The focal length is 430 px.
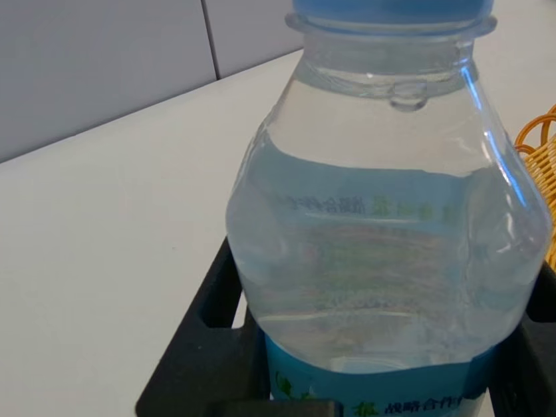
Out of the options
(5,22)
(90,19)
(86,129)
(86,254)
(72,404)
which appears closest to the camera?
(72,404)

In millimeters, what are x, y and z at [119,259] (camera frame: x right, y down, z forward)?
(-88, 29, 255)

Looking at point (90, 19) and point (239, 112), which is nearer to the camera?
point (90, 19)

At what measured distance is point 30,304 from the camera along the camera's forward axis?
0.784ft

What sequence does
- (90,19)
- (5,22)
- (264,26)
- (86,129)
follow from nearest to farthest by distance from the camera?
(5,22) < (90,19) < (86,129) < (264,26)

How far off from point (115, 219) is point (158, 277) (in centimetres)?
6.1

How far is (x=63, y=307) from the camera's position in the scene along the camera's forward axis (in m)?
0.235

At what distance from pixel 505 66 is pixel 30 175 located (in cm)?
40.7

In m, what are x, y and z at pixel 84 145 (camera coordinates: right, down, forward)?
(-0.143, -0.047, 0.343)

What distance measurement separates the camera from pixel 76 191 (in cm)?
30.4

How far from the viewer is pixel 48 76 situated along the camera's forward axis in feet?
1.061

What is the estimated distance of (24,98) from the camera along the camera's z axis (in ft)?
1.058

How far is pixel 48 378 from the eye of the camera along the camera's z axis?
0.207m

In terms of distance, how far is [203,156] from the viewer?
0.322 meters

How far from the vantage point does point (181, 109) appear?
372mm

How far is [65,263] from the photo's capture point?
0.258 metres

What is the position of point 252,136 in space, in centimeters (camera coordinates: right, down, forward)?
(-1.8, -5.5, 33.3)

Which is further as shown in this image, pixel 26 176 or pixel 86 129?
pixel 86 129

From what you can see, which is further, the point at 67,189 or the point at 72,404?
the point at 67,189

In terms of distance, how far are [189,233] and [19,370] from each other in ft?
0.339

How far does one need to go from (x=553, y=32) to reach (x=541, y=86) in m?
0.133

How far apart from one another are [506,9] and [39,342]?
0.566m

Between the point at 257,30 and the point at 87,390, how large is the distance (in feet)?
1.051
